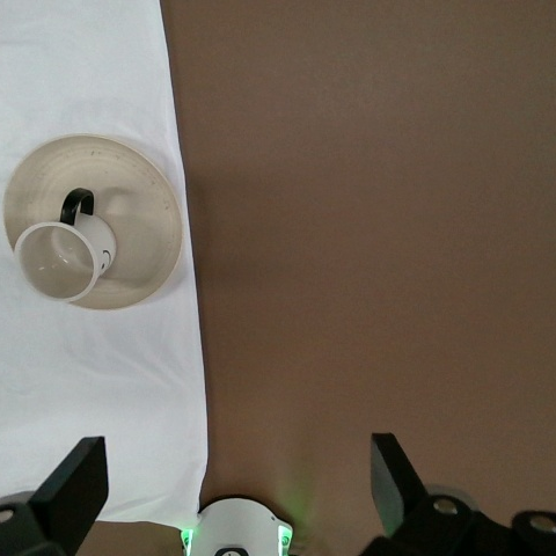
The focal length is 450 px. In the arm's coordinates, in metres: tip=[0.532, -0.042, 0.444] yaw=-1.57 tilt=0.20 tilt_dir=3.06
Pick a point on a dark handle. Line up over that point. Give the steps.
Dark handle: pixel (79, 197)
Spot straight below the gripper: (262, 218)
Error right in the image: about -0.212 m
Error up in the image: about 0.039 m
Image right, in the arm's axes = (cos(yaw), sin(yaw)) = (cos(-1.57), sin(-1.57)) = (0.001, -1.000)
Image up, in the arm's axes = (-sin(yaw), cos(yaw)) = (1.000, 0.001)
Move = error right * image right + error up * image up = -0.212 * (0.001, -1.000) + 0.039 * (1.000, 0.001) = (0.039, 0.212) m
New position = tip + move = (0.532, -0.042) + (0.039, 0.212) = (0.571, 0.170) m
Length of the move = sqrt(0.039^2 + 0.212^2) = 0.216 m
Lined up to begin with (within 0.02 m)? 0.216 >= 0.02, so no
